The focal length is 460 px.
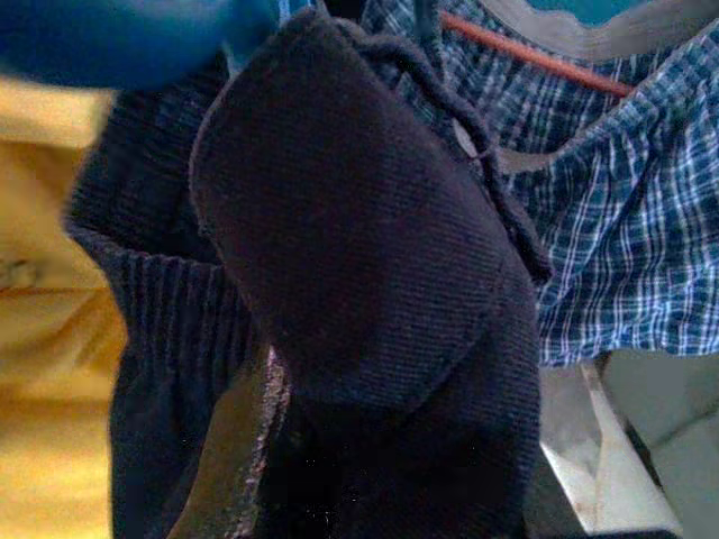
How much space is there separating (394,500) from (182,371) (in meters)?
0.060

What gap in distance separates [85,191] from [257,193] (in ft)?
0.209

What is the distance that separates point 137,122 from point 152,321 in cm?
4.3

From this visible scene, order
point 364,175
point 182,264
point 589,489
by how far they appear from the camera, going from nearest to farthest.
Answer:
point 364,175
point 182,264
point 589,489

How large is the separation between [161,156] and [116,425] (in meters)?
0.063

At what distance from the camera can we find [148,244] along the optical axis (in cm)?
10.6

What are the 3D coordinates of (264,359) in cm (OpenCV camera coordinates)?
(-1.4, 1.4, 6.7)

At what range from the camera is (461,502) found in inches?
2.15

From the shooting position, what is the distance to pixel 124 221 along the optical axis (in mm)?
104

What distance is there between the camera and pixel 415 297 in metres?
0.055

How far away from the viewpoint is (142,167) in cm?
10.2

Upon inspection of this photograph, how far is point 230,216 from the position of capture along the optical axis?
6.1cm

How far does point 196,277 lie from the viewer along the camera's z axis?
97 millimetres

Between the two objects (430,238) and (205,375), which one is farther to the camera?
(205,375)

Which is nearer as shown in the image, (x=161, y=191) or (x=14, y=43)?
(x=14, y=43)

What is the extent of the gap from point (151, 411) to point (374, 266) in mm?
74

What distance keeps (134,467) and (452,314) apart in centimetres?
8.5

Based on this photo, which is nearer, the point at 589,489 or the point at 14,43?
the point at 14,43

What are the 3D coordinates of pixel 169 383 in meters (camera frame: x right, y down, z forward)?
(-0.042, 0.026, 0.099)

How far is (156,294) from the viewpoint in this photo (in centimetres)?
9.7

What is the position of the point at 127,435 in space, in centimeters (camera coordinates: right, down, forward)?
(-5.3, 3.9, 10.3)

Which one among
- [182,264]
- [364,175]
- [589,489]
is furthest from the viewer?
[589,489]

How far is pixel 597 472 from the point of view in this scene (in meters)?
0.806
